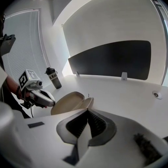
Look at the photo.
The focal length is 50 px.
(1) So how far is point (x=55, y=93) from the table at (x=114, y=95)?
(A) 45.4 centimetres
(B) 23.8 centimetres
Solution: A
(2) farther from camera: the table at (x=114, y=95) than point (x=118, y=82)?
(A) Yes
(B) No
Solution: B
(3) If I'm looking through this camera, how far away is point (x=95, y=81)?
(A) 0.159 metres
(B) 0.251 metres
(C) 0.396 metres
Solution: C
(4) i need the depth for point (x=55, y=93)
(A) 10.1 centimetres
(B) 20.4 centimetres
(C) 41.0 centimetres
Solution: C
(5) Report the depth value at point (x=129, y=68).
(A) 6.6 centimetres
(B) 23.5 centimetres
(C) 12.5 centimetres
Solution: B
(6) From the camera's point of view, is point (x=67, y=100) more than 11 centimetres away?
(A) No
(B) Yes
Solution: B
